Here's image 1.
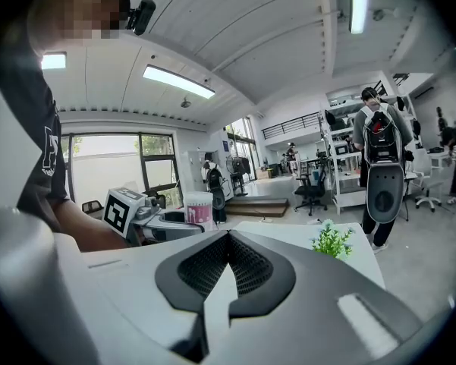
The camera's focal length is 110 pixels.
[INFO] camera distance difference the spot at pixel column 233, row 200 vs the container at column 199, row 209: 3.27 metres
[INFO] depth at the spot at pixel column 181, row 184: 3.16 metres
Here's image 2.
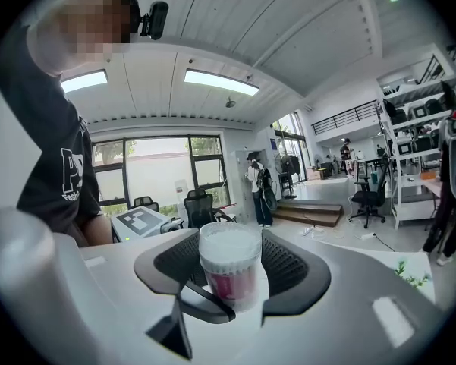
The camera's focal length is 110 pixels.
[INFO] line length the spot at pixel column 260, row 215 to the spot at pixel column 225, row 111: 2.63 metres
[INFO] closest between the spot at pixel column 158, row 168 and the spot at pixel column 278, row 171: the spot at pixel column 158, row 168
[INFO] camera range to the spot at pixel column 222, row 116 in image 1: 3.17 metres
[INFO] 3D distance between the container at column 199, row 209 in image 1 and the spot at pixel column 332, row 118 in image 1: 2.36 metres
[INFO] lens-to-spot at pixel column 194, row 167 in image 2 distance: 2.93 metres
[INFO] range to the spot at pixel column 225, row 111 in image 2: 2.59 metres
